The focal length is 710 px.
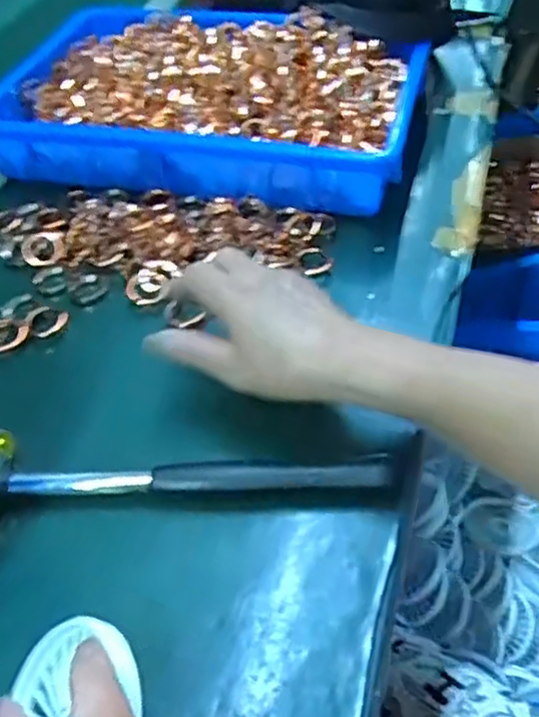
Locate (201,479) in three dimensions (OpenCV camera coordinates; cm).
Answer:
(-3.7, 6.6, 39.0)

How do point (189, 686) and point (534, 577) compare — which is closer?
point (189, 686)

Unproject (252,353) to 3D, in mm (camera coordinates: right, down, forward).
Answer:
(-9, -3, 376)

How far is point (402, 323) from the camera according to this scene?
46.5 centimetres

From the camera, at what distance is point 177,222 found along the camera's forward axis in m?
0.527

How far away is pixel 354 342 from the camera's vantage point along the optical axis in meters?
0.371

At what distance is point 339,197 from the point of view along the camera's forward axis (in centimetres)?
52.4

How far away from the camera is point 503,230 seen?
1.204 meters

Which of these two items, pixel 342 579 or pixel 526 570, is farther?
pixel 526 570

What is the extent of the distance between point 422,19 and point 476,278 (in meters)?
0.610

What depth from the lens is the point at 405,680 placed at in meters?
0.510

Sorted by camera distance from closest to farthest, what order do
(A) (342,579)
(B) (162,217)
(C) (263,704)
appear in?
(C) (263,704) → (A) (342,579) → (B) (162,217)

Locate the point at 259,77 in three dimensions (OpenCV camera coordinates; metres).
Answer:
(-0.008, -0.243, 0.595)

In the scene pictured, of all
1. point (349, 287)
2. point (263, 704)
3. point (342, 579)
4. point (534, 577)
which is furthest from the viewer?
point (534, 577)

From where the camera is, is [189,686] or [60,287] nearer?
[189,686]

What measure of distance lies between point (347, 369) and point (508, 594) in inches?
21.87

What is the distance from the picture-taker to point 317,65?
604 mm

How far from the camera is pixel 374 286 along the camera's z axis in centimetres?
49.2

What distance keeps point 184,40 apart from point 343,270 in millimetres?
275

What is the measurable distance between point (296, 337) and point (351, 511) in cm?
10.0

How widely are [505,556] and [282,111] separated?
1.819 ft

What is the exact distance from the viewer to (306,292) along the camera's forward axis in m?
0.390

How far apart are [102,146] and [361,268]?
226mm
